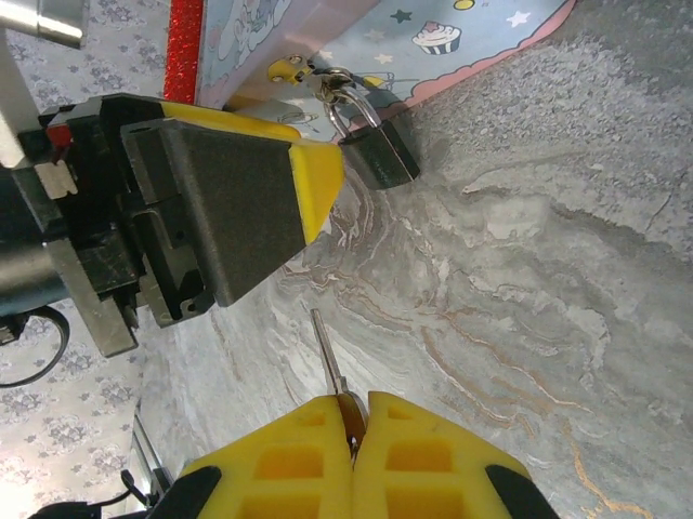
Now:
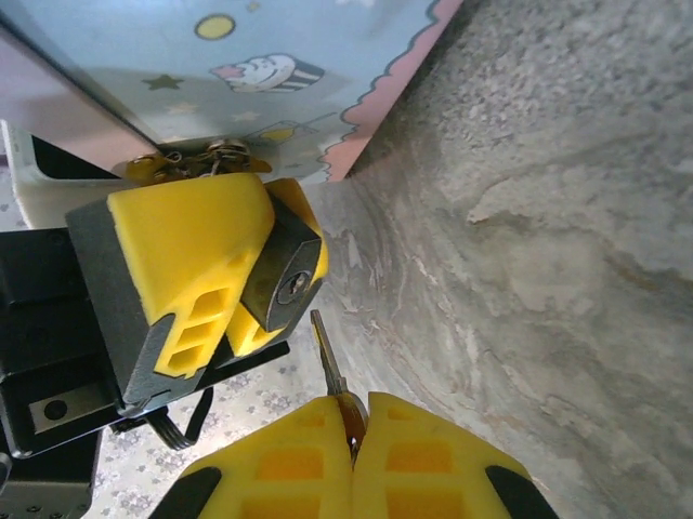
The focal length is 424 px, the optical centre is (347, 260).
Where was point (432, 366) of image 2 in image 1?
[398, 293]
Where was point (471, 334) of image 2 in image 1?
[445, 262]
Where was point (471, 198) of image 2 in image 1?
[468, 179]
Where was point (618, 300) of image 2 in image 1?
[554, 225]
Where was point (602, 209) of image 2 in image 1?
[554, 184]
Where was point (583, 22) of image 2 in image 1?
[561, 101]
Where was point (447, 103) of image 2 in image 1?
[464, 123]
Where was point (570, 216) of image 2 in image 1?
[535, 187]
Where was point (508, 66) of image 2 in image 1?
[514, 112]
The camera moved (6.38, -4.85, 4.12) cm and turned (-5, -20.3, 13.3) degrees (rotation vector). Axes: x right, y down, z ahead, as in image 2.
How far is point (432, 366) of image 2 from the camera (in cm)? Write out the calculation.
Same point in image 1: (398, 293)
Lens distortion: small
Without the rotation = (398, 293) rotated by (5, 20.3, -13.3) degrees = (566, 225)
Disparity in y = 225 - 366 = -141 px
Pixels from centre = 225 - 260 = -35 px
Depth = (focal length × move down - pixels from centre × move ahead) / disparity = (424 × (-4.85) - (-35) × 4.12) / (-141) = (-2056.4 - (-144.2)) / (-141) = -1912.2 / (-141) = 13.6 cm
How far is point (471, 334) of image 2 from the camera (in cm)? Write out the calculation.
Same point in image 1: (445, 262)
Lens distortion: small
Without the rotation = (445, 262) rotated by (5, 20.3, -13.3) degrees = (618, 176)
Disparity in y = 176 - 334 = -158 px
Pixels from centre = 176 - 260 = -84 px
Depth = (focal length × move down - pixels from centre × move ahead) / disparity = (424 × (-4.85) - (-84) × 4.12) / (-158) = (-2056.4 - (-346.08)) / (-158) = -1710.32 / (-158) = 10.8 cm
